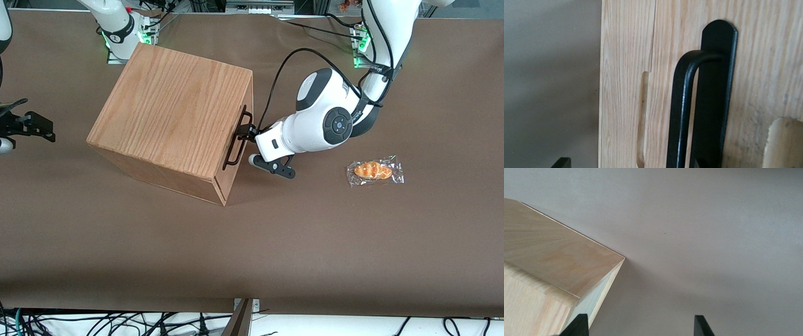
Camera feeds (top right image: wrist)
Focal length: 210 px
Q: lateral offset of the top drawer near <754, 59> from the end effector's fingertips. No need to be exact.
right by 0.08 m
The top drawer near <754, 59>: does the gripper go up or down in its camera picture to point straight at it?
up
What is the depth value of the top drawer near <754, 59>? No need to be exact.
0.12 m
